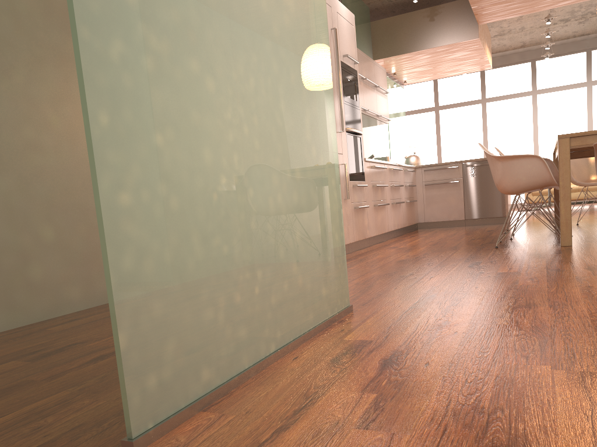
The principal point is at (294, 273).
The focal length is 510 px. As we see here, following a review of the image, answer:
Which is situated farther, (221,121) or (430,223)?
(430,223)

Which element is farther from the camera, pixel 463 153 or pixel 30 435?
pixel 463 153

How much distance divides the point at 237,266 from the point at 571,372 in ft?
2.90

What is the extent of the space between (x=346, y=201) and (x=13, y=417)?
146 inches

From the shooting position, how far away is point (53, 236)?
272 cm

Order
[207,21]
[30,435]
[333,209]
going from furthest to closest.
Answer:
[333,209]
[207,21]
[30,435]

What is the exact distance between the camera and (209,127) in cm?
130

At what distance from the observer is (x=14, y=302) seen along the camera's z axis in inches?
98.7

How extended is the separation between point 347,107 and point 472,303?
312 centimetres

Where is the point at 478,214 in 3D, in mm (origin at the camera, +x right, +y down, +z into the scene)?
(2504, -802, 6995)

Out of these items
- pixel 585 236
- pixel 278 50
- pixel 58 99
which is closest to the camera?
pixel 278 50

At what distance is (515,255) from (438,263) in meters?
0.54

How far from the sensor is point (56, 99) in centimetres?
276

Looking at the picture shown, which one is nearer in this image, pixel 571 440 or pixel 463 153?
pixel 571 440

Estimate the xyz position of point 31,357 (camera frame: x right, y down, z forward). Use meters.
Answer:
(-0.97, 0.31, 1.90)

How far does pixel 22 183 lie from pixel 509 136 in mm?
10952

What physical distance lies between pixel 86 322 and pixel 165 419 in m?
1.56

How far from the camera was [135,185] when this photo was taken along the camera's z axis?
1058mm

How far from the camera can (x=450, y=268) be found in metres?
3.22

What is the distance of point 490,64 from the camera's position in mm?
8953

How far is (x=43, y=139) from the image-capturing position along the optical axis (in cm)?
268

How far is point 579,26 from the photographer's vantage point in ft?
32.1

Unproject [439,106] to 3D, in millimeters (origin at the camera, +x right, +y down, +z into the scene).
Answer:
(3326, -3837, 11831)
